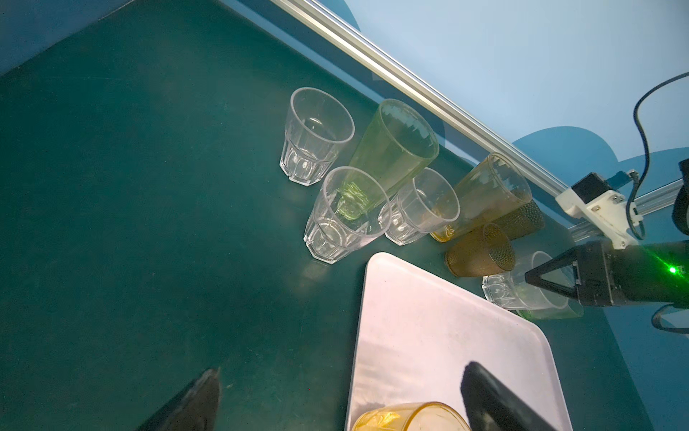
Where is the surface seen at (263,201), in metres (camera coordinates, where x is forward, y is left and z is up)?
(0.299, 0.095, 0.031)

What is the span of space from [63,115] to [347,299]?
1.131ft

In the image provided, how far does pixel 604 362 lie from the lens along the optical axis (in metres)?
0.497

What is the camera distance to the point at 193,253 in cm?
24.0

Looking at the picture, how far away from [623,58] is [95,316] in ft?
2.635

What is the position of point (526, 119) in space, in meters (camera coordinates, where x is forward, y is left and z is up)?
(0.523, -0.406, 0.222)

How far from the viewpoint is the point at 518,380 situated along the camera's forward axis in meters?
0.364

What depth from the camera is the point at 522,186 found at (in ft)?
1.130

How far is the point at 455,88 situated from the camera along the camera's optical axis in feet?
1.643

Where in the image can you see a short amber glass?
(410, 416)

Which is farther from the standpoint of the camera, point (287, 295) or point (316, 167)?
point (316, 167)

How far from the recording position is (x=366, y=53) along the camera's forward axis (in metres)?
0.444

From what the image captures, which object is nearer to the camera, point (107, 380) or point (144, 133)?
point (107, 380)

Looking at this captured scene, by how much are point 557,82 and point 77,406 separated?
30.36 inches

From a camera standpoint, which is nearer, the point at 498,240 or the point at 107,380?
the point at 107,380

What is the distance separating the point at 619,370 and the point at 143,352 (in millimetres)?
842

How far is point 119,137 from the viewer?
0.254m

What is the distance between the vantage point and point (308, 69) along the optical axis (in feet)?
1.503
